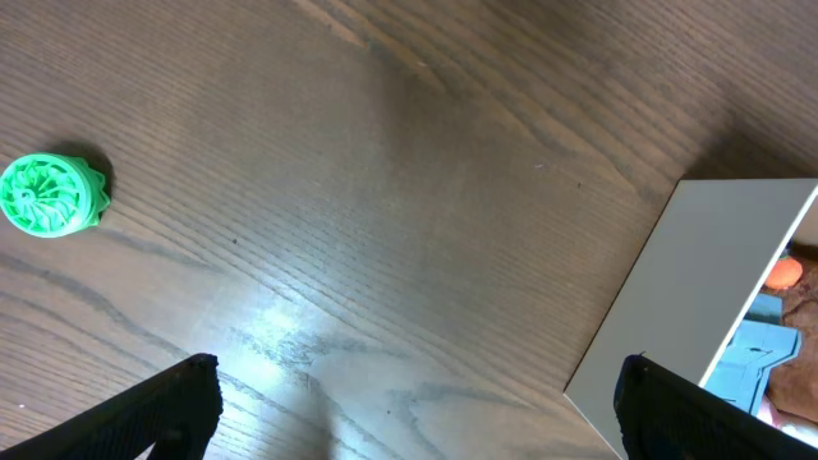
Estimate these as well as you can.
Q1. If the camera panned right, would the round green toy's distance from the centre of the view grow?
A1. yes

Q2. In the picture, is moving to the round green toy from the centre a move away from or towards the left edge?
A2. towards

